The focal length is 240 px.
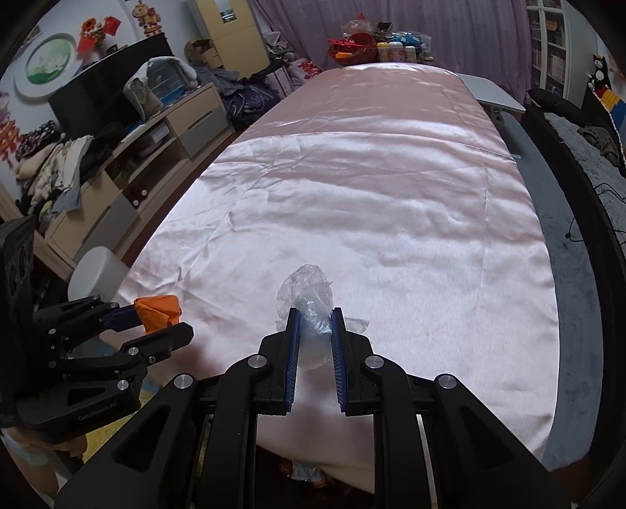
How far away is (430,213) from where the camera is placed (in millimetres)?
221

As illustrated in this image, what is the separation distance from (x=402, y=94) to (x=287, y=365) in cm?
59.1

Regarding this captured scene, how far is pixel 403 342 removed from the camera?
0.520 ft

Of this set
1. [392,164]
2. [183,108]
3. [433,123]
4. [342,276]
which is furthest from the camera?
[183,108]

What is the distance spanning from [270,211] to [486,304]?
0.245m

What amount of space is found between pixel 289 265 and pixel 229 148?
339 millimetres

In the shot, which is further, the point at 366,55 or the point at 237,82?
the point at 237,82

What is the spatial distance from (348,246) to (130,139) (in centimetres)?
144.3

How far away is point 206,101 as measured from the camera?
129.6 cm

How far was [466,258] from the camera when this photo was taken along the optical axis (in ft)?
0.595

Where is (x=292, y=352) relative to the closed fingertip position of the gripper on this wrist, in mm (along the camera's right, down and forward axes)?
(-8, -2, -46)

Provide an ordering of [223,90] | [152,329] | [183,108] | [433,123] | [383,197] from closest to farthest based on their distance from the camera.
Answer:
[152,329]
[383,197]
[433,123]
[183,108]
[223,90]

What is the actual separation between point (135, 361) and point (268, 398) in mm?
95

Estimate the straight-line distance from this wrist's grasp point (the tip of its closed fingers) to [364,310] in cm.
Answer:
6.6

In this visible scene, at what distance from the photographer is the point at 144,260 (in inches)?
11.71

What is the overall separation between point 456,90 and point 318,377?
2.255 feet

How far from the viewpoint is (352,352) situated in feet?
0.270

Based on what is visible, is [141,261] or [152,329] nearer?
[152,329]

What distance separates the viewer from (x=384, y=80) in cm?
53.1

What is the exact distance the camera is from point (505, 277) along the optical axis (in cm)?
15.9

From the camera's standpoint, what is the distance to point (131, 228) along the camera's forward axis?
3.573 ft

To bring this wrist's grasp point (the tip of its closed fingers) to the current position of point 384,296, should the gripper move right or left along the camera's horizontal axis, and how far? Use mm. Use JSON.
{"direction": "right", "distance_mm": 56}

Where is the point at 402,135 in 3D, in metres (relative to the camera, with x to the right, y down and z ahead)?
(0.136, -0.185, 0.314)

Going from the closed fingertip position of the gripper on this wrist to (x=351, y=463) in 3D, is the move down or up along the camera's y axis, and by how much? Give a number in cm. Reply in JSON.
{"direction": "down", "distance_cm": 10.1}

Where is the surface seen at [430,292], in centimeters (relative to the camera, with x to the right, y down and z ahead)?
(9.4, 2.8, 17.5)

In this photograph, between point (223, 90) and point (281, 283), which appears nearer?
point (281, 283)

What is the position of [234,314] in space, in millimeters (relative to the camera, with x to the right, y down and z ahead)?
(-71, 51, 208)
